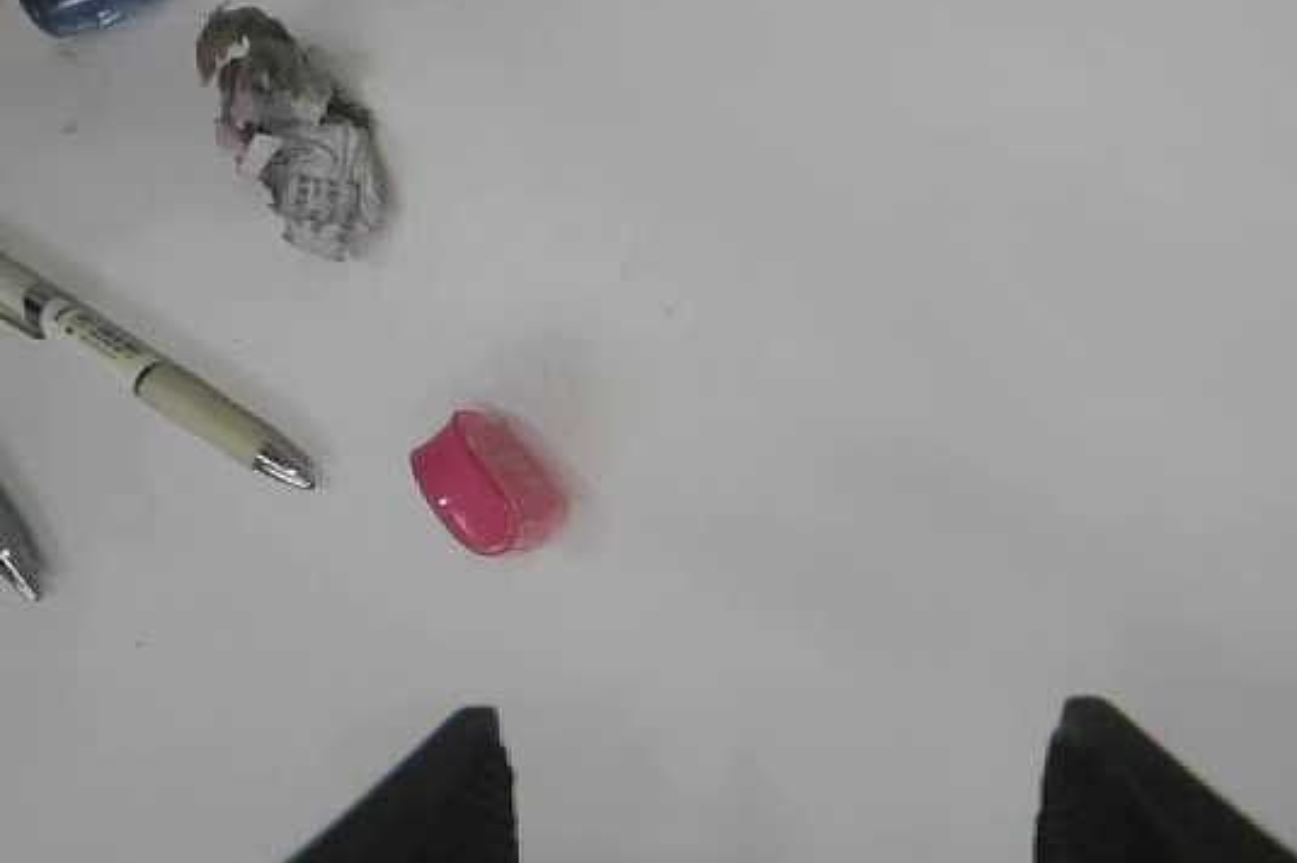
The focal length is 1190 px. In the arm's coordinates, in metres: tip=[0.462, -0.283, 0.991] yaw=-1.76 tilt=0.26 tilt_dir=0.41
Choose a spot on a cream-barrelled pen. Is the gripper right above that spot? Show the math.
Cream-barrelled pen: pixel (35, 304)
Going straight down, the gripper lands at: (868, 425)
Gap right in the image ≈ -0.233 m
Gap up in the image ≈ 0.030 m
Image right, in the arm's axes = (cos(yaw), sin(yaw)) = (cos(-1.76), sin(-1.76)) = (-0.188, -0.982)
Image up, in the arm's axes = (-sin(yaw), cos(yaw)) = (0.982, -0.188)
Move = gap right · image right + gap up · image up = -0.233 · (-0.188, -0.982) + 0.030 · (0.982, -0.188) = (0.073, 0.223) m
New position = tip + move = (0.462, -0.283) + (0.073, 0.223) = (0.535, -0.060) m
Distance to move = √(0.073² + 0.223²) = 0.235 m
Lined up (within 0.02 m)? 0.235 ≥ 0.02, so no
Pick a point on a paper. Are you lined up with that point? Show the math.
Paper: pixel (294, 134)
Going straight down, the gripper lands at: (868, 425)
Gap right in the image ≈ -0.150 m
Gap up in the image ≈ 0.074 m
Image right, in the arm's axes = (cos(yaw), sin(yaw)) = (cos(-1.76), sin(-1.76)) = (-0.188, -0.982)
Image up, in the arm's axes = (-sin(yaw), cos(yaw)) = (0.982, -0.188)
Move = gap right · image right + gap up · image up = -0.150 · (-0.188, -0.982) + 0.074 · (0.982, -0.188) = (0.101, 0.133) m
New position = tip + move = (0.462, -0.283) + (0.101, 0.133) = (0.563, -0.150) m
Distance to move = √(0.101² + 0.133²) = 0.167 m
Lined up (within 0.02 m)? 0.167 ≥ 0.02, so no
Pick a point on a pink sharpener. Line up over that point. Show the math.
Pink sharpener: pixel (481, 478)
Going straight down, the gripper lands at: (868, 425)
Gap right in the image ≈ -0.095 m
Gap up in the image ≈ -0.010 m
Image right, in the arm's axes = (cos(yaw), sin(yaw)) = (cos(-1.76), sin(-1.76)) = (-0.188, -0.982)
Image up, in the arm's axes = (-sin(yaw), cos(yaw)) = (0.982, -0.188)
Move = gap right · image right + gap up · image up = -0.095 · (-0.188, -0.982) + (-0.010) · (0.982, -0.188) = (0.008, 0.095) m
New position = tip + move = (0.462, -0.283) + (0.008, 0.095) = (0.470, -0.188) m
Distance to move = √(0.008² + 0.095²) = 0.095 m
Already lined up (within 0.02 m)? 0.095 ≥ 0.02, so no
